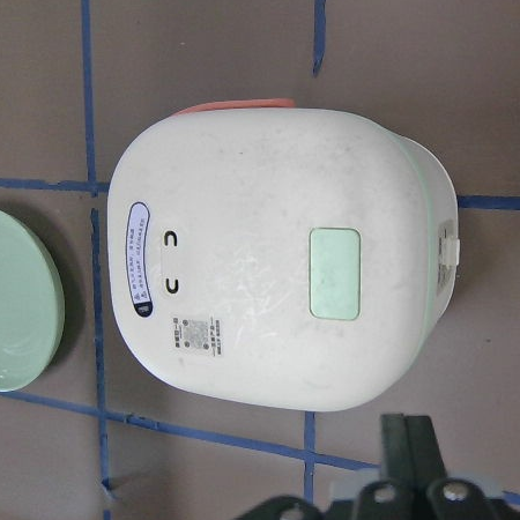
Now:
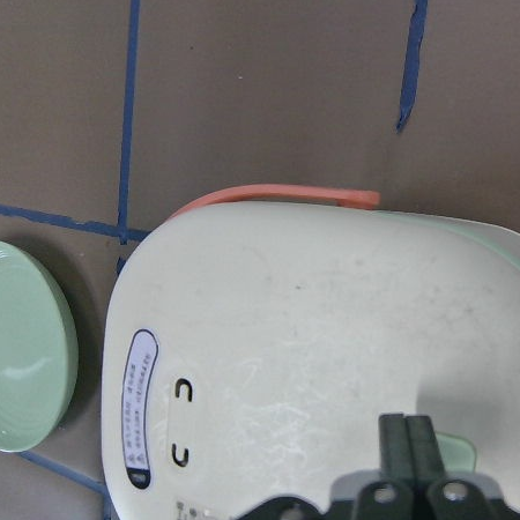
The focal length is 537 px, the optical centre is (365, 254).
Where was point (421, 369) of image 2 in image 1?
[322, 190]
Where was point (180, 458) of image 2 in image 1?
[172, 287]
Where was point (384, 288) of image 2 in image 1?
[295, 144]
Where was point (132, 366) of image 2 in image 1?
[131, 230]
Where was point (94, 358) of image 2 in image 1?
[78, 299]
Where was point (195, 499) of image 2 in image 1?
[186, 313]
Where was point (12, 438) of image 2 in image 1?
[11, 379]
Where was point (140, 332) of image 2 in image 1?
[135, 204]
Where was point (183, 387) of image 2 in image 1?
[169, 237]
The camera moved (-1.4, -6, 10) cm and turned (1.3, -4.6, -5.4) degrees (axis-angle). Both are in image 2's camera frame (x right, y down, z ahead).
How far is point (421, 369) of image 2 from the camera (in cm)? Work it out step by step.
Same point in image 1: (322, 190)
Lens distortion: small
Without the rotation = (322, 190) rotated by (-1.3, 4.6, 5.4) degrees = (371, 201)
Disparity in y = 201 - 369 = -168 px
Pixels from centre = 201 - 254 = -53 px
Depth = (focal length * move down - pixels from centre * move ahead) / disparity = (537 * (-6) - (-53) * 10) / (-168) = (-3222 - (-530)) / (-168) = -2692 / (-168) = 16.0 cm
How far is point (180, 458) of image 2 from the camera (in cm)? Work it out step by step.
Same point in image 1: (172, 287)
Lens distortion: small
Without the rotation = (172, 287) rotated by (-1.3, 4.6, 5.4) degrees = (216, 282)
Disparity in y = 282 - 458 = -176 px
Pixels from centre = 282 - 254 = 28 px
Depth = (focal length * move down - pixels from centre * move ahead) / disparity = (537 * (-6) - 28 * 10) / (-176) = (-3222 - 280) / (-176) = -3502 / (-176) = 19.9 cm
